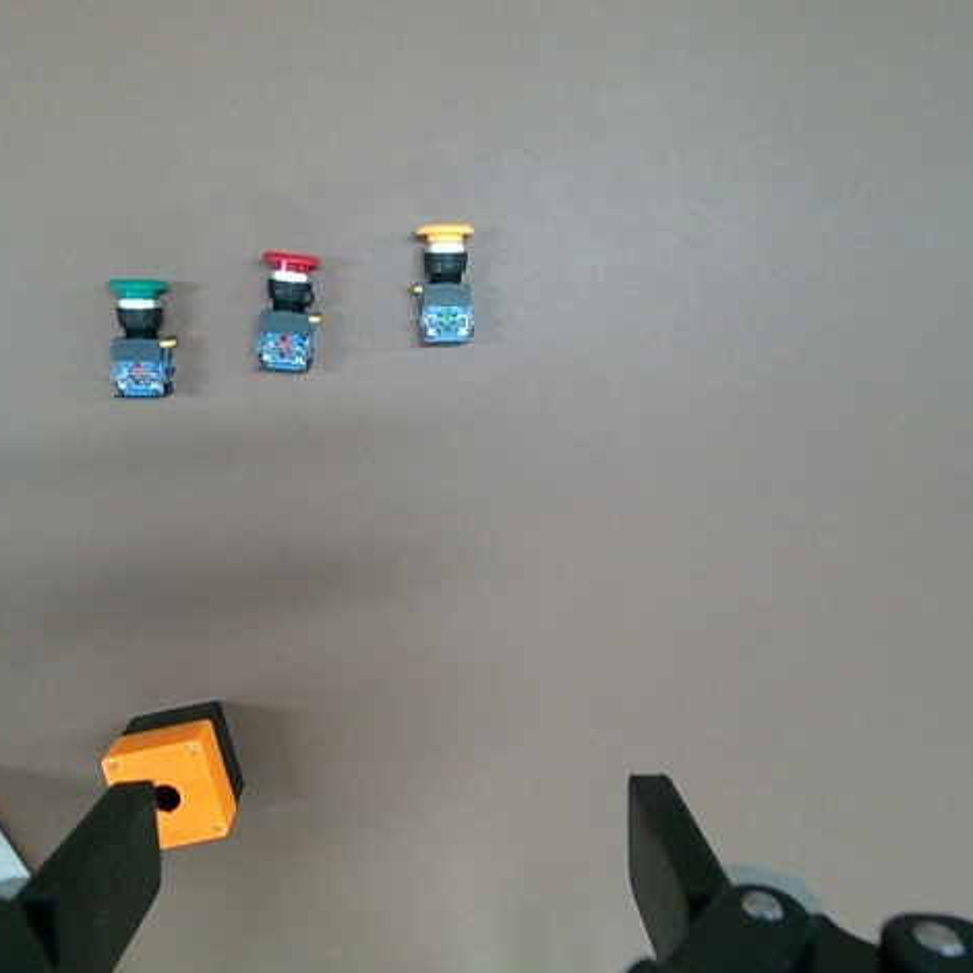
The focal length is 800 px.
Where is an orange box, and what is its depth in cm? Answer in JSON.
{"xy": [177, 773], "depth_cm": 56.2}
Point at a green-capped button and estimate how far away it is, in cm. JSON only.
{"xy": [137, 338], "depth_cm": 53.6}
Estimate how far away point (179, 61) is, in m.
0.522
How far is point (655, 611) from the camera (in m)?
0.621
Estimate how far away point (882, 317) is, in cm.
57.9
